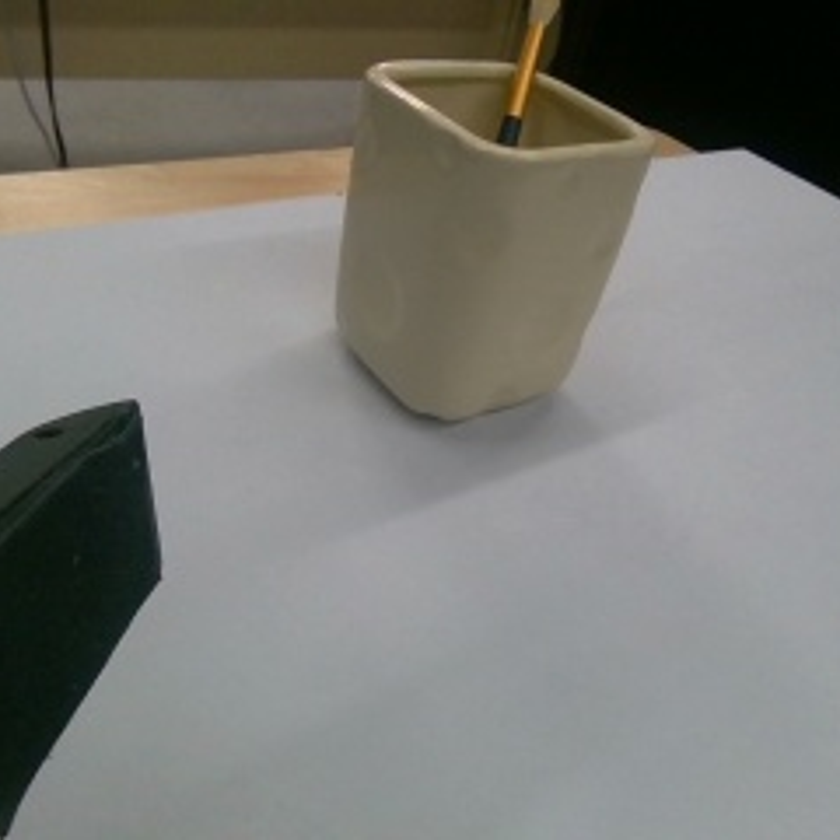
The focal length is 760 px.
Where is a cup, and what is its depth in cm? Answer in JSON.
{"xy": [484, 222], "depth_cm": 22.9}
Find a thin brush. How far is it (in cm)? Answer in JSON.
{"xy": [526, 61], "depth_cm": 27.9}
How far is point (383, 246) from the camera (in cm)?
26.2
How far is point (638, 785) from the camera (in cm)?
19.7
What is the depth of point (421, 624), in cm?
22.1
